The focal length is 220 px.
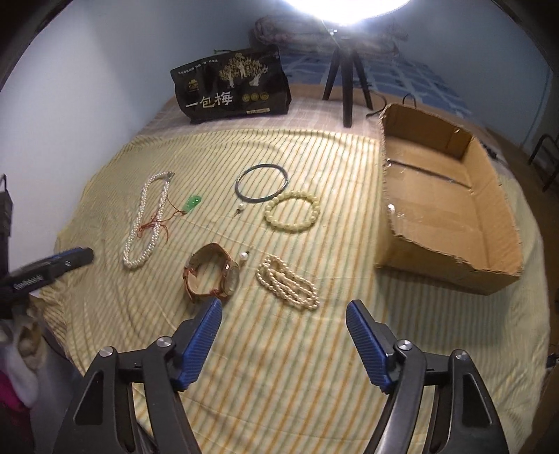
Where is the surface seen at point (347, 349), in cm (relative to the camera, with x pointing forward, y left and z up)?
(16.7, -5.8, -9.3)

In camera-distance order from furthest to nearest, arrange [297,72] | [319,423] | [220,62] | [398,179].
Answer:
[297,72], [220,62], [398,179], [319,423]

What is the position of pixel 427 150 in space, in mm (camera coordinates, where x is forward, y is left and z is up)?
(272, -242, 153)

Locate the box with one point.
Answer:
(496, 224)

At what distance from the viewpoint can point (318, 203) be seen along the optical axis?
0.245 metres

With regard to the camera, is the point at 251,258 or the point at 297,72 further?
the point at 297,72

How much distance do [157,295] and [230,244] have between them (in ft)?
0.355

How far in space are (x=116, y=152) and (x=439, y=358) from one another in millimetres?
683

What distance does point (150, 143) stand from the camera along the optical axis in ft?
1.281

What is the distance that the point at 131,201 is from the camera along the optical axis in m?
0.299

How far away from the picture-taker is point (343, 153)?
28.5 centimetres

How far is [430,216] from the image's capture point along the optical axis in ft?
0.697

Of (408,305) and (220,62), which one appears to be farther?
(220,62)

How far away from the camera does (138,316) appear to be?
0.203m

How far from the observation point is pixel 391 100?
1.273ft

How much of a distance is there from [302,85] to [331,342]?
57.7 centimetres

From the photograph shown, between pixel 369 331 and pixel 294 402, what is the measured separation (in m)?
0.123

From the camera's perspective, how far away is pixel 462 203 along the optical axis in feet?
0.709
